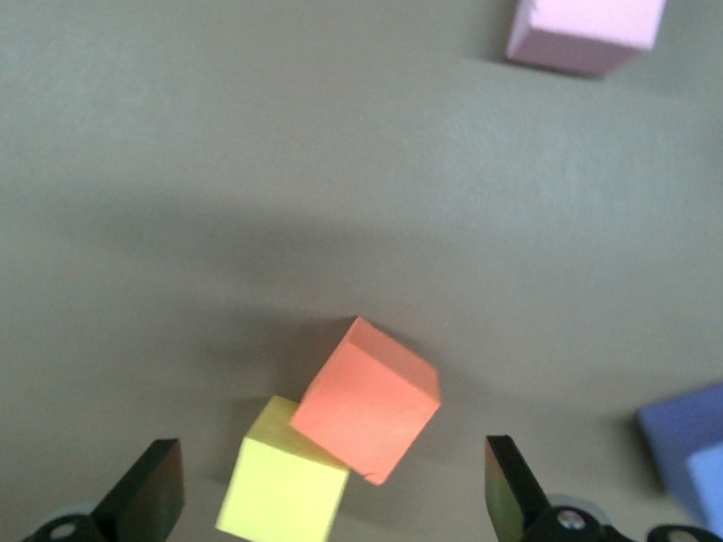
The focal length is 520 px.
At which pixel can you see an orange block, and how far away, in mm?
x=367, y=399, 276 millimeters
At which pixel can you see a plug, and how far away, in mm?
Not visible.
